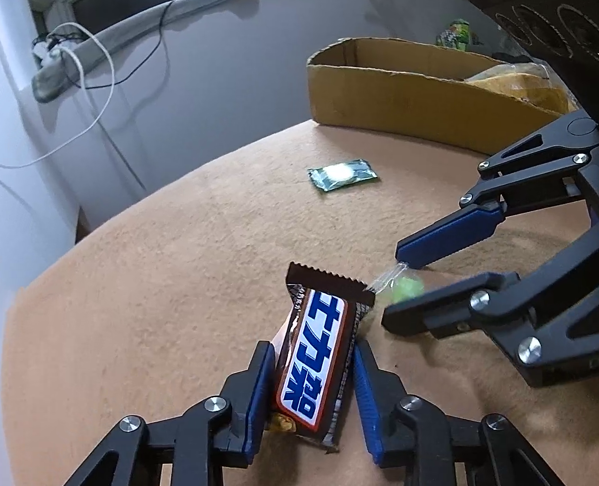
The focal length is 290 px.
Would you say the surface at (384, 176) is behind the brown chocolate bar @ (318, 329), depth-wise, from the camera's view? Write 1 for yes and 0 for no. 1
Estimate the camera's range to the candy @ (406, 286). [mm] 130 millimetres
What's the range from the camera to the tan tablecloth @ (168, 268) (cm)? 16.8 centimetres
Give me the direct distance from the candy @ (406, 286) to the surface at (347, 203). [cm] 7.3 centimetres
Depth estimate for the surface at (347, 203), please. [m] 0.183 metres
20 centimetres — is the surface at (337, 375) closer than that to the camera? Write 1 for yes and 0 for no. 1
